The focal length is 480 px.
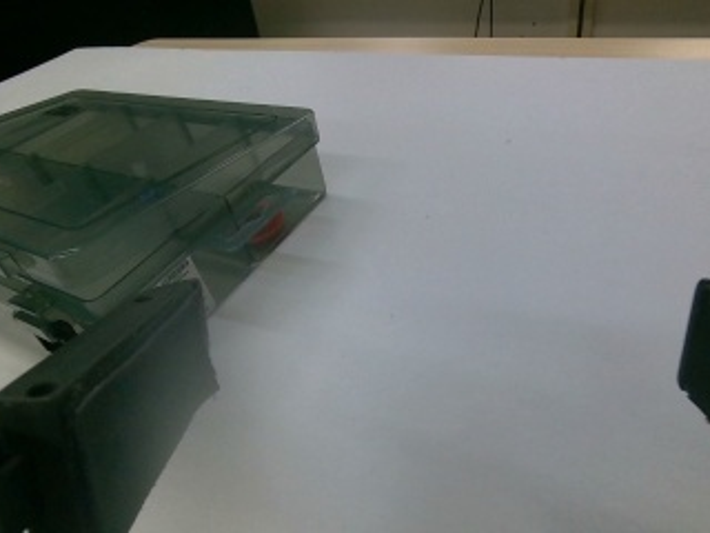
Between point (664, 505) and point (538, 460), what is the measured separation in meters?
0.033

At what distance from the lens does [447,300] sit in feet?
0.614

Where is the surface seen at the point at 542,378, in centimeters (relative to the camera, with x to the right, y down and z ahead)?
(6.1, 3.7, 15.2)

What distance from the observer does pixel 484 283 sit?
0.621 ft

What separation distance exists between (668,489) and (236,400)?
135 millimetres

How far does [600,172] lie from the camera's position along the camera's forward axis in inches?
8.98

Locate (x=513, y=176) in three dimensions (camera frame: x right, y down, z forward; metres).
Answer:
(0.081, -0.046, 0.240)

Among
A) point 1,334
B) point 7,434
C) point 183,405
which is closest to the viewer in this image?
point 7,434

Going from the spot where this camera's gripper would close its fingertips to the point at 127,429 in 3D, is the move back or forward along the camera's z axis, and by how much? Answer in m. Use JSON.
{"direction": "back", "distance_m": 0.042}

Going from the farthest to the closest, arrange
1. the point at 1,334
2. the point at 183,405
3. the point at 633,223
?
the point at 1,334 → the point at 633,223 → the point at 183,405

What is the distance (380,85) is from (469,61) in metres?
0.073

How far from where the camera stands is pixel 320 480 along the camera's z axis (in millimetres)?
144

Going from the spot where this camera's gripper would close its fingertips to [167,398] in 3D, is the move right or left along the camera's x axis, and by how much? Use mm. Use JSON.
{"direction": "left", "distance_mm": 48}

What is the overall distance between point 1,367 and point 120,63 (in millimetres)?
430

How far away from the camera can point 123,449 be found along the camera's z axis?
6.8cm

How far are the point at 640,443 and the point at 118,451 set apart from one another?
0.131 m

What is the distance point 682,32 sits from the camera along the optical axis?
117.9 cm

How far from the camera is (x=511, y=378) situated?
15.5cm

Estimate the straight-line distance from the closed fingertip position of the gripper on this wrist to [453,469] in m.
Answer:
0.059

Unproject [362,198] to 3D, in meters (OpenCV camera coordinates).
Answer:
(0.005, -0.035, 0.252)

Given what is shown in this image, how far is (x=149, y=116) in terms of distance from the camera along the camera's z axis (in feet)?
0.965

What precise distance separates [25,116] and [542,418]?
0.332 m

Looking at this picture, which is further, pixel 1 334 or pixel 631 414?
pixel 1 334

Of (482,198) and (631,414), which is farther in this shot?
(482,198)

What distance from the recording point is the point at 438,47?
0.461 metres

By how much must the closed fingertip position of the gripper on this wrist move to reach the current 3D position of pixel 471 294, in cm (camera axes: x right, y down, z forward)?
(2.7, 0.5, 7.6)

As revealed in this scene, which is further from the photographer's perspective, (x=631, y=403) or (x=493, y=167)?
(x=493, y=167)
